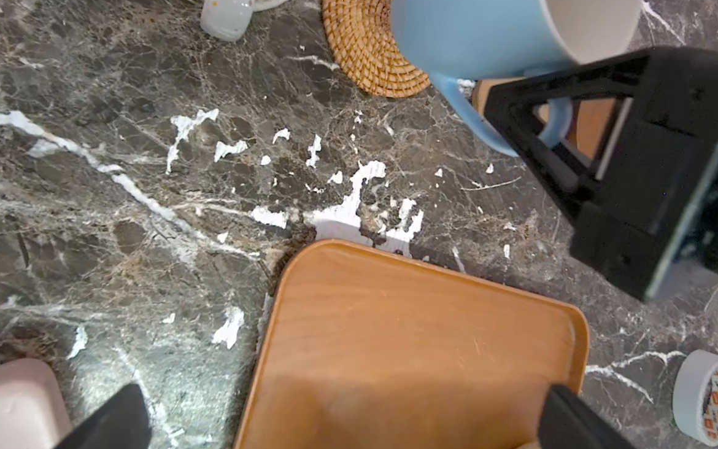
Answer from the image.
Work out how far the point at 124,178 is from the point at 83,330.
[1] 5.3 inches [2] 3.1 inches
2
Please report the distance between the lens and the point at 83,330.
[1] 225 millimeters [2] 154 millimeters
1
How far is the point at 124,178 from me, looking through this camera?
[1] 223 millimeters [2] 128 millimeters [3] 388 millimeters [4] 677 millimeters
1
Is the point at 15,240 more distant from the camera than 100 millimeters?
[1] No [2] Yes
2
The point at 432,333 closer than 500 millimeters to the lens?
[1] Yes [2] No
1
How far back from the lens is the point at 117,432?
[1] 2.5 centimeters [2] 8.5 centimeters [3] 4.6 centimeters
2
